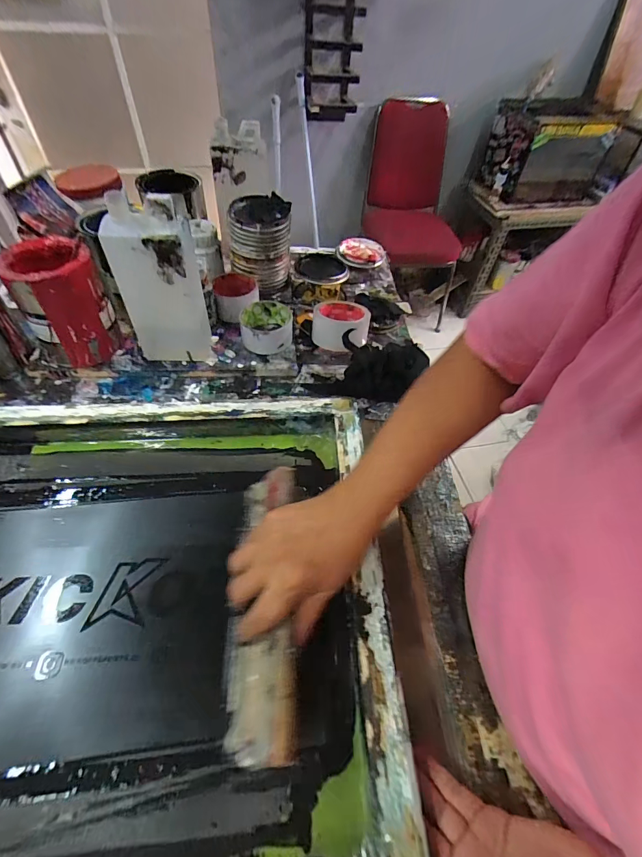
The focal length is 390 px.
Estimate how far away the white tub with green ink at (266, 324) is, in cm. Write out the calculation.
Endpoints: (266, 300), (266, 356)
True size ≈ 9.2 cm
Apparent size = 356 - 300 = 56 px
Distance = focal length · true size / apparent size = 390 · 9.2 / 56 = 64.1 cm
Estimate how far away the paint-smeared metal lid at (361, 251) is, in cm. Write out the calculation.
Endpoints: (336, 250), (386, 256)
True size ≈ 10.9 cm
Apparent size = √((386 - 336)² + (256 - 250)²) = 50 px
Distance = focal length · true size / apparent size = 390 · 10.9 / 50 = 85.0 cm
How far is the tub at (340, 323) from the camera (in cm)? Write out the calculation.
Endpoints: (311, 326), (369, 326)
True size ≈ 9.6 cm
Apparent size = 369 - 311 = 58 px
Distance = focal length · true size / apparent size = 390 · 9.6 / 58 = 64.6 cm
